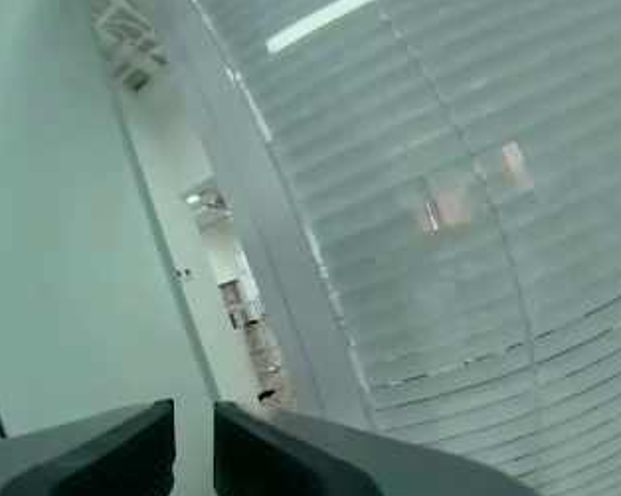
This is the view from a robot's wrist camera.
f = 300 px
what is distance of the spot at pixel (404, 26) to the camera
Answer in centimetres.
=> 22.2 cm
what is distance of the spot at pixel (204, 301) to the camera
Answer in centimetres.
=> 207.1 cm
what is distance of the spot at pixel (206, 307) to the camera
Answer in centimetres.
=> 207.5 cm
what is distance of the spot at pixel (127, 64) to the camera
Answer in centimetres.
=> 181.2 cm
